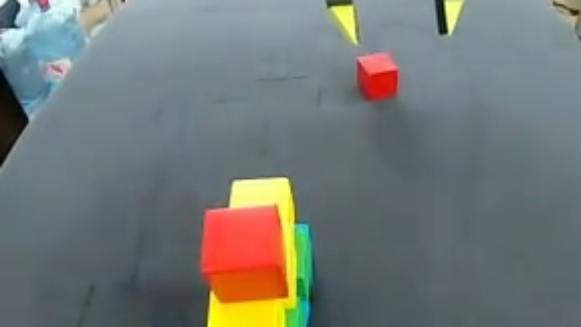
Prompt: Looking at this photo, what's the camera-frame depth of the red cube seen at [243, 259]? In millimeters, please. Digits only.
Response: 158

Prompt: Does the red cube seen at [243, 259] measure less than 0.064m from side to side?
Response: yes

